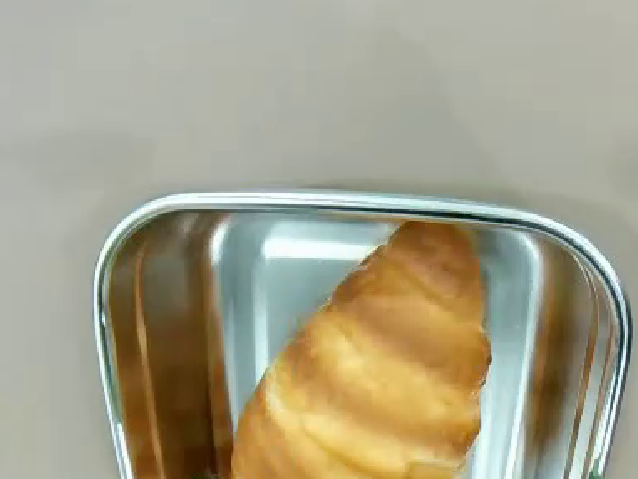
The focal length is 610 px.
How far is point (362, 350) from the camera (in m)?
0.157
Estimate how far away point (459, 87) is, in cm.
16.5
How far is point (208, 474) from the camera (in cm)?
20.7
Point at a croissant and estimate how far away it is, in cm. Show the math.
Pixel: (360, 411)
Opposite edges: (264, 373), (467, 453)
Size in pixels = √((467 − 264)² + (453 − 373)²) = 218 px
True size ≈ 6.0 cm
Depth = focal length × true size ÷ size in pixels = 610 × 6.0 ÷ 218 = 16.8 cm
